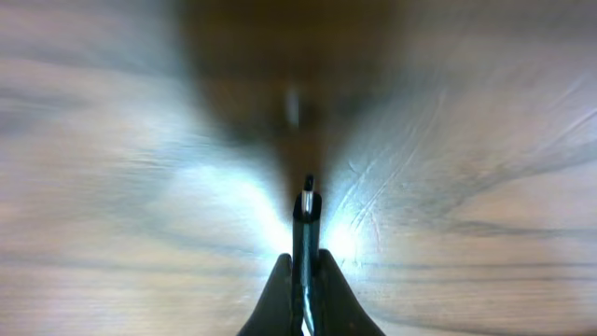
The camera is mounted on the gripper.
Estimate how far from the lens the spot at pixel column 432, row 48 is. The spot at pixel column 432, row 48 sits about 0.063 m away.
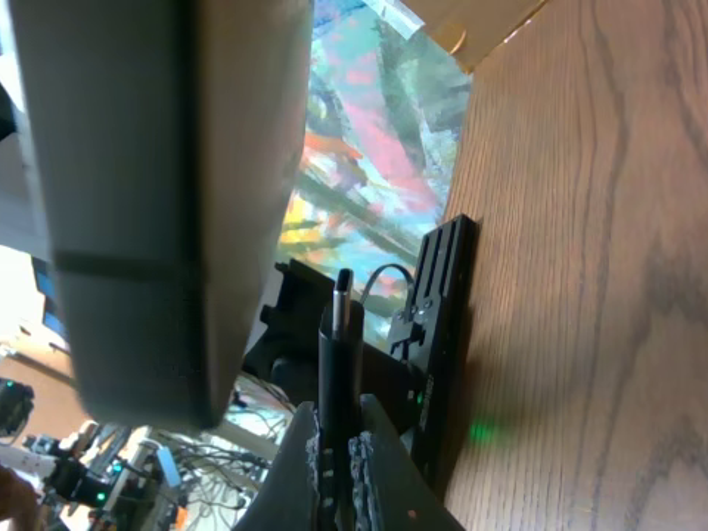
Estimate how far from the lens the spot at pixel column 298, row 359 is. The spot at pixel column 298, row 359 sits about 0.330 m away.
